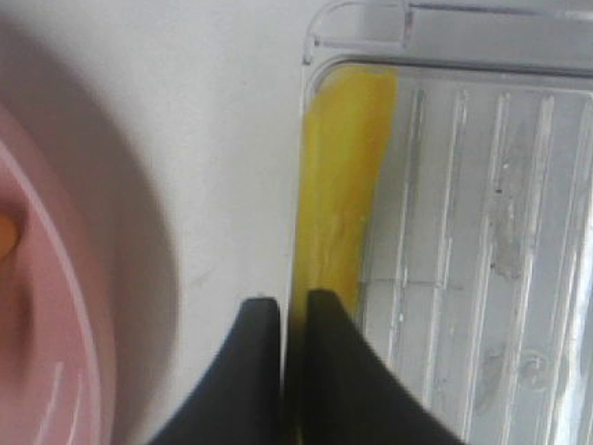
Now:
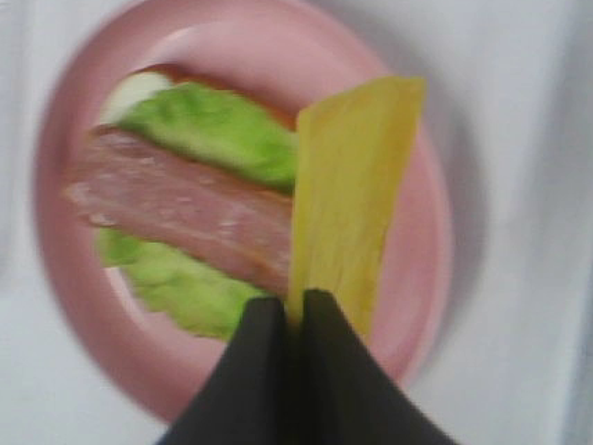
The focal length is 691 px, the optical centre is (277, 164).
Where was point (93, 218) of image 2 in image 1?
out of view
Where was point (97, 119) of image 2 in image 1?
out of view
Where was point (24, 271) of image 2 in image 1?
out of view
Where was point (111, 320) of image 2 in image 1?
out of view
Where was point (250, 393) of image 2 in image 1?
on the gripper
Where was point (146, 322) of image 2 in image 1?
out of view
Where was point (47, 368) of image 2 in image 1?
out of view
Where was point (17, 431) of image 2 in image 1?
out of view
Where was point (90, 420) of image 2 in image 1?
out of view
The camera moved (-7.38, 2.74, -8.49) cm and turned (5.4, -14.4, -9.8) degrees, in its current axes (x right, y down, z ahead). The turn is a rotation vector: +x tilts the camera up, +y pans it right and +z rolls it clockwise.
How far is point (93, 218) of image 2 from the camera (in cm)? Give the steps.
Match in image 1: out of view, so can't triangulate
Depth: about 32.6 cm
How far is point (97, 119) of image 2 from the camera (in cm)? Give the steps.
Match in image 1: out of view, so can't triangulate
Depth: about 34.3 cm
